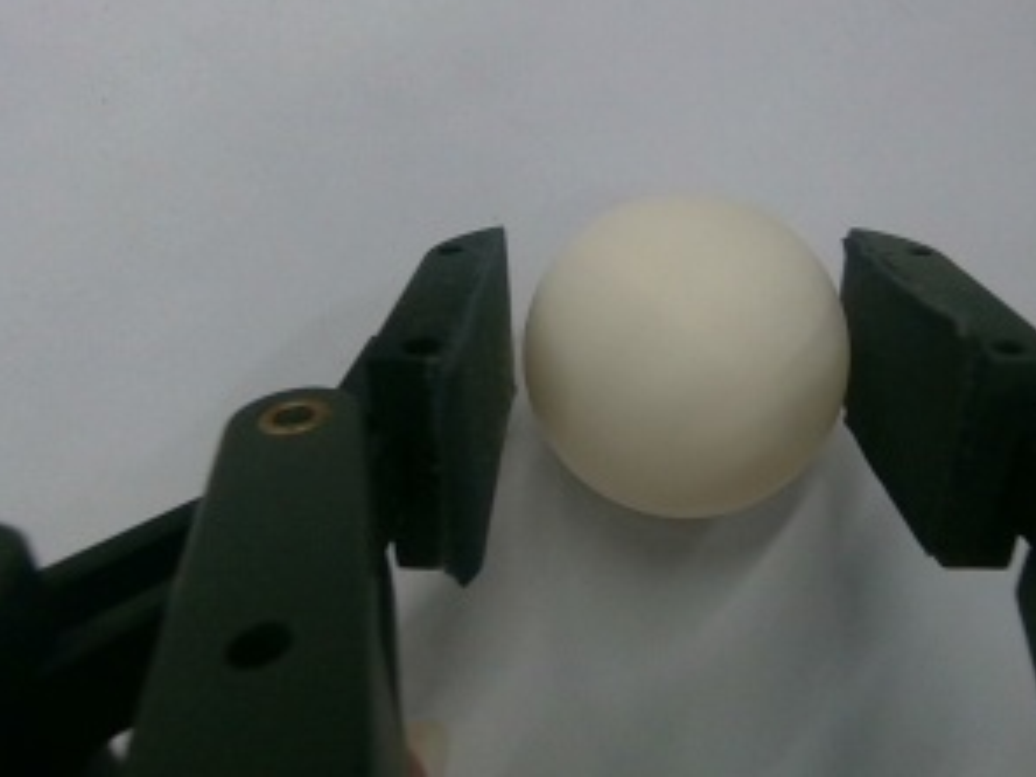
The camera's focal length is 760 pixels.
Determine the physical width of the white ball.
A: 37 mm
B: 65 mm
A
